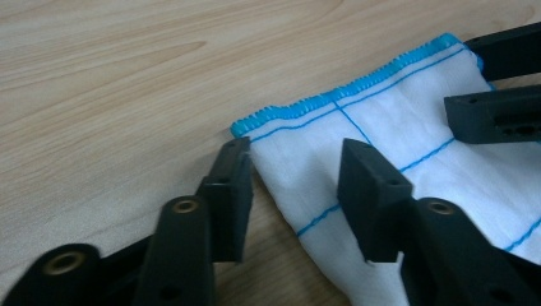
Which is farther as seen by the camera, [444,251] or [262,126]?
[262,126]

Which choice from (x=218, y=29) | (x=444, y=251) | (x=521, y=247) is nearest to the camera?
(x=444, y=251)

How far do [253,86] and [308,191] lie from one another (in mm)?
64

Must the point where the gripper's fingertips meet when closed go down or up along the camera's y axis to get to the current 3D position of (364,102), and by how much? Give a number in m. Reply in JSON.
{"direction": "up", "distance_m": 0.028}

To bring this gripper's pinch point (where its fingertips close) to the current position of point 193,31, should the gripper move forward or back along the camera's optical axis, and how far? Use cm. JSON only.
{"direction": "forward", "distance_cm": 3.0}

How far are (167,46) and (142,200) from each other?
7.8 centimetres

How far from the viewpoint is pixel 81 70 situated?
4.76 inches

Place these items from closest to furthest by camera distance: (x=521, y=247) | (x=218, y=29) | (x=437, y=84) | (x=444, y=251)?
(x=444, y=251), (x=521, y=247), (x=437, y=84), (x=218, y=29)

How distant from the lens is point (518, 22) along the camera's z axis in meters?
0.198

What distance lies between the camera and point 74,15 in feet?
0.442

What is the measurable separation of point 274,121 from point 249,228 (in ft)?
0.132

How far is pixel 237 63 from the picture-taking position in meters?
0.137

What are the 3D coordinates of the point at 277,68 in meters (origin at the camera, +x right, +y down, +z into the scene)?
(0.004, -0.043, 0.140)

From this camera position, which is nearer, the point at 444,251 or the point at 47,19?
the point at 444,251

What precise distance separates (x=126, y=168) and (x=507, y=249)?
0.138 m

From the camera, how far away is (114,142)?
0.355 ft

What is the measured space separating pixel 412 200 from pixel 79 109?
0.412 feet

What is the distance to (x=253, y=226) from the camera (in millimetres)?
102

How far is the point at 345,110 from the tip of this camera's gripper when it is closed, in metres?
0.032

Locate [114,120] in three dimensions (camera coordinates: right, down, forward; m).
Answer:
(-0.064, -0.013, 0.113)

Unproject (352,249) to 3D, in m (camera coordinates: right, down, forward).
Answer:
(0.026, 0.030, 0.085)

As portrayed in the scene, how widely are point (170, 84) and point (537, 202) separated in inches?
6.14

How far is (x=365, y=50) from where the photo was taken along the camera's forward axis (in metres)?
0.157

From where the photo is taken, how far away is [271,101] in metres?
0.130

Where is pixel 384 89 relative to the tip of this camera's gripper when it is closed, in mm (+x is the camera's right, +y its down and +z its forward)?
(42, -35, 14)

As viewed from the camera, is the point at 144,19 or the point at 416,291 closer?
the point at 416,291

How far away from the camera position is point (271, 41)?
0.486 feet
